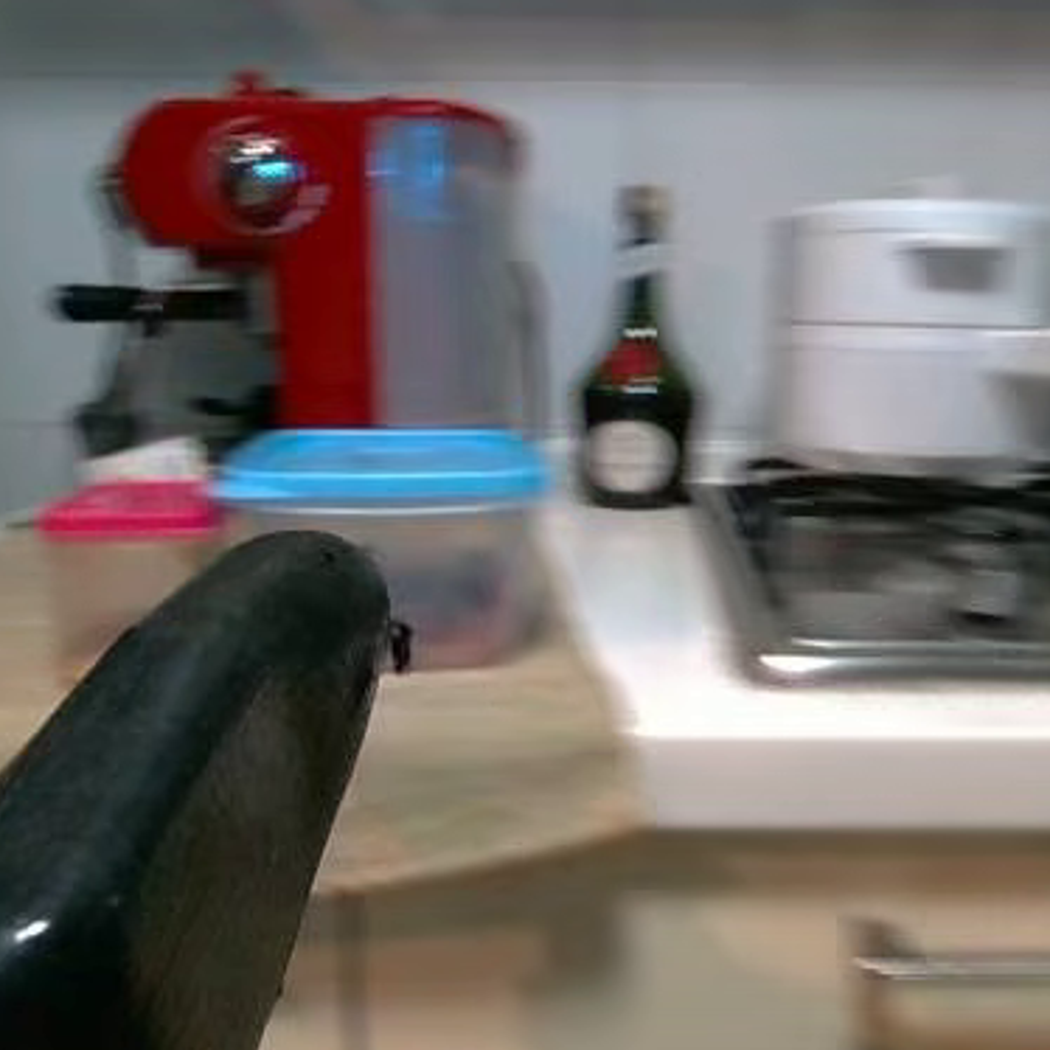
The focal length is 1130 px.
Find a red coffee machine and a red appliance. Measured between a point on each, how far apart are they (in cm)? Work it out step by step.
Red coffee machine: pixel (360, 211), depth: about 72.2 cm
Red appliance: pixel (259, 178), depth: about 70.7 cm
Offset across the image: about 6.2 cm
Depth offset = 72.2 - 70.7 = 1.5 cm
Total distance = sqrt(offset across the image^2 + depth offset^2) = sqrt(6.2^2 + 1.5^2) = 6.4 cm
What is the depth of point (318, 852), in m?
0.09
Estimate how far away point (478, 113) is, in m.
0.74
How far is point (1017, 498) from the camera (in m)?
0.74
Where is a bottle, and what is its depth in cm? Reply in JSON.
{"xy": [635, 394], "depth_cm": 82.9}
